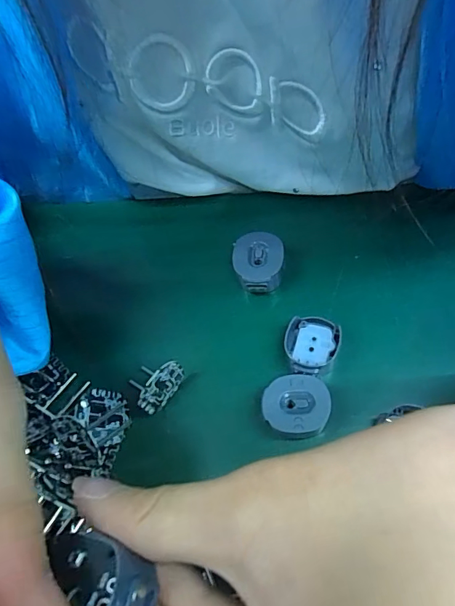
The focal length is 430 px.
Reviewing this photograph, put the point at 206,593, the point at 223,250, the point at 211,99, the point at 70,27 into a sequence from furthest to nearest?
the point at 223,250
the point at 211,99
the point at 70,27
the point at 206,593

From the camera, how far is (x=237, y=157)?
224 mm

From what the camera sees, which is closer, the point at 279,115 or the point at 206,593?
the point at 206,593

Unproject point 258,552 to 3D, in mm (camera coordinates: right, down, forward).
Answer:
(6, 46, 76)

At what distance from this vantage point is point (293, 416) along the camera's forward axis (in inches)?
6.75

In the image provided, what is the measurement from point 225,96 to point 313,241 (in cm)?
7.8

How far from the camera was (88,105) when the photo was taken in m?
0.207

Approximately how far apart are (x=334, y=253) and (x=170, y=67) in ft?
0.359

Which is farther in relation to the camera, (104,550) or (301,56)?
(301,56)

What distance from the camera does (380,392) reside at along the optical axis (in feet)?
0.608

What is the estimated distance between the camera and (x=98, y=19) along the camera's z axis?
18.0 centimetres

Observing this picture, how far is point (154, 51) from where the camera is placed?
0.193 m

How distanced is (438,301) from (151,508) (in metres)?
0.166

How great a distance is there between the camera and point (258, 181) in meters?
0.235

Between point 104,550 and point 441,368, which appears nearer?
point 104,550

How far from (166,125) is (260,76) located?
0.050m

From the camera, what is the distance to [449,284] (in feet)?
0.668

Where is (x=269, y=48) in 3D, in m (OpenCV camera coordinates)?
(0.018, -0.094, 0.168)

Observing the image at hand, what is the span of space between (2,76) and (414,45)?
16.3cm

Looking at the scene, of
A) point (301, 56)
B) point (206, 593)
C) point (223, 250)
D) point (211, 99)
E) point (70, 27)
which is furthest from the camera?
point (223, 250)

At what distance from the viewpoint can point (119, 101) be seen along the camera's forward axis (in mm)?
205

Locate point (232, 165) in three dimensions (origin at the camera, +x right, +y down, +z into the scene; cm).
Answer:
(0.5, -6.8, 22.9)

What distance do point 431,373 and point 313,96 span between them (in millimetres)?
128
